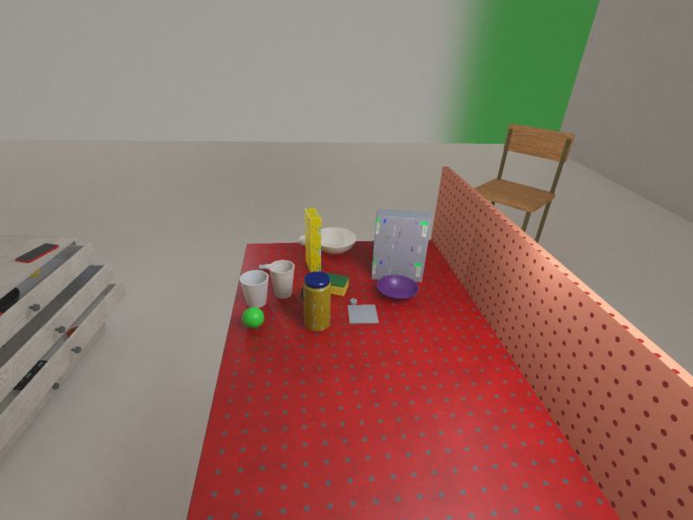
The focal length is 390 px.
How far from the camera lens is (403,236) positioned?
118.3cm

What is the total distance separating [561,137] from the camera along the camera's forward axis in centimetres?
246.9

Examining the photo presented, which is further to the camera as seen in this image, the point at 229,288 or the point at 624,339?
the point at 229,288

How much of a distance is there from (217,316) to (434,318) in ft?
4.489

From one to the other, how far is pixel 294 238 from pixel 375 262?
1737 millimetres

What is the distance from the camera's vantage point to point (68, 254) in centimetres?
173.3

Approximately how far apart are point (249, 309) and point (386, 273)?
45.9cm

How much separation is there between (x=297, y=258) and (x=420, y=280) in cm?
43.5

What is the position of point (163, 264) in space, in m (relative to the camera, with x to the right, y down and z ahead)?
(-1.193, 0.029, 2.516)

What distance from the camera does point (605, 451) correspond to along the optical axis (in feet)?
2.227

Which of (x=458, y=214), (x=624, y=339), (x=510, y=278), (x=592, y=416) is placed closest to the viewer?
(x=624, y=339)

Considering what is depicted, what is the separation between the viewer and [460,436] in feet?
2.551

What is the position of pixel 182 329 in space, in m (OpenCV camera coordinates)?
(-0.839, 0.356, 1.980)

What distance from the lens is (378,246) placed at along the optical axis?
1.206 meters

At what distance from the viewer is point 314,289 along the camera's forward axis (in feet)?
3.166

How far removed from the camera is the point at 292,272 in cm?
112.5

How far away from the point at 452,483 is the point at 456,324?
465mm

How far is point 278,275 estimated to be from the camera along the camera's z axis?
1.105m

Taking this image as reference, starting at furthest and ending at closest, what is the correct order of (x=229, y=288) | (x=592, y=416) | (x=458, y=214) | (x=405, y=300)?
1. (x=229, y=288)
2. (x=458, y=214)
3. (x=405, y=300)
4. (x=592, y=416)

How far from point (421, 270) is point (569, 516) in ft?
2.372

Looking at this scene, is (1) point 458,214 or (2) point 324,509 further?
(1) point 458,214

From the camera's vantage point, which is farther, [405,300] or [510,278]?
[405,300]

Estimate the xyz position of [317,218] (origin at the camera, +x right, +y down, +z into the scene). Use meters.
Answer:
(-0.091, -0.127, 1.191)
